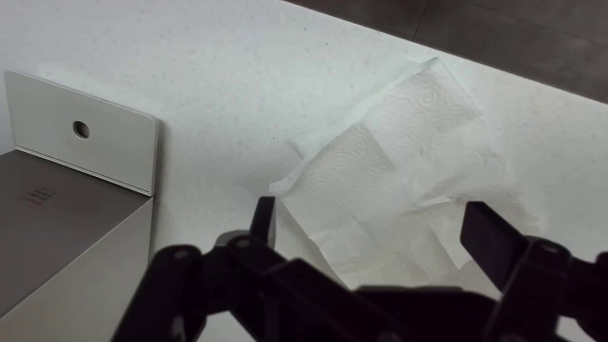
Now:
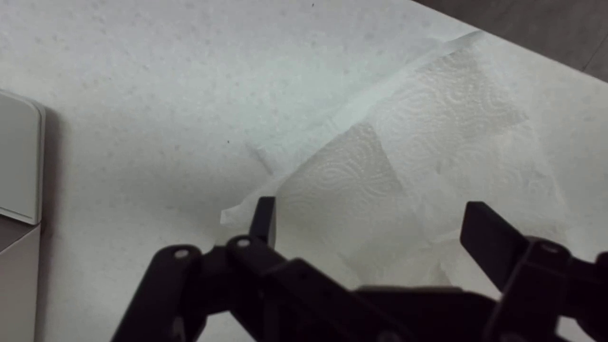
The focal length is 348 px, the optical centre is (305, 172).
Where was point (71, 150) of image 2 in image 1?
[172, 146]
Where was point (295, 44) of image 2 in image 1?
[315, 71]
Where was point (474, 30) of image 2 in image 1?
[436, 55]
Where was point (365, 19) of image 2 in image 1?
[361, 51]
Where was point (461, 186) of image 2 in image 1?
[438, 165]
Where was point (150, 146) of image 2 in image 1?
[222, 142]
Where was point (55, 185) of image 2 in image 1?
[161, 170]
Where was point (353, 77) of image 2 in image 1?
[356, 90]
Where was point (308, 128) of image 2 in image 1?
[327, 126]
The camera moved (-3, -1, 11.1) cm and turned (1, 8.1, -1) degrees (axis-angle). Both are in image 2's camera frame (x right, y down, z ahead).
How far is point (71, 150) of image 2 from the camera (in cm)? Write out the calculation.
Same point in image 1: (172, 146)
Lens distortion: small
Without the rotation = (172, 146) rotated by (-1, -8.1, 1) degrees = (113, 148)
Shift in x = 113 - 71 = 42 px
Pixels from centre = 113 - 305 = -192 px
Depth = (focal length * move right - pixels from centre * move ahead) / shift = (348 * (-3) - (-192) * 11.1) / 42 = (-1044 - (-2131.2)) / 42 = 1087.2 / 42 = 25.9 cm
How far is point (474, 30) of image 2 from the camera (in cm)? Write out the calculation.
Same point in image 1: (436, 55)
Lens distortion: small
Without the rotation = (436, 55) rotated by (-1, -8.1, 1) degrees = (384, 68)
Shift in x = 384 - 474 = -90 px
Pixels from centre = 384 - 305 = 79 px
Depth = (focal length * move right - pixels from centre * move ahead) / shift = (348 * (-3) - 79 * 11.1) / (-90) = (-1044 - 876.9) / (-90) = -1920.9 / (-90) = 21.3 cm
